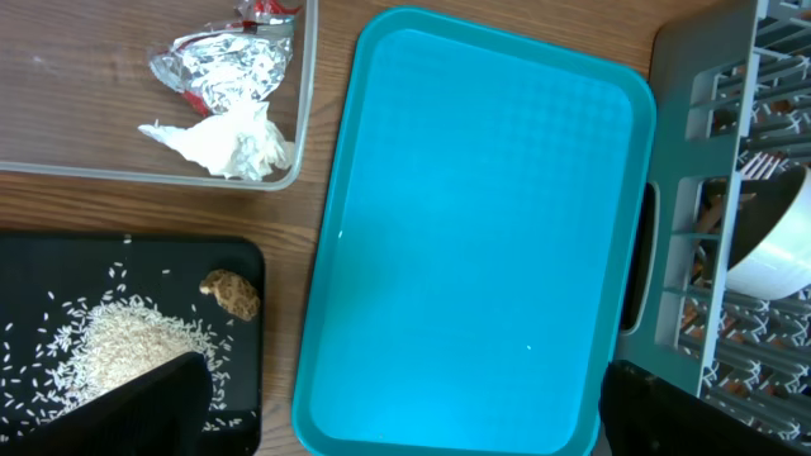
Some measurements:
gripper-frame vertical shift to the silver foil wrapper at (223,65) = 1.9 inches up
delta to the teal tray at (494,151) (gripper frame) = 3.3 inches right, 1.3 inches down and 12.4 inches forward
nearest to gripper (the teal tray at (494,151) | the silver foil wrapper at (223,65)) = silver foil wrapper
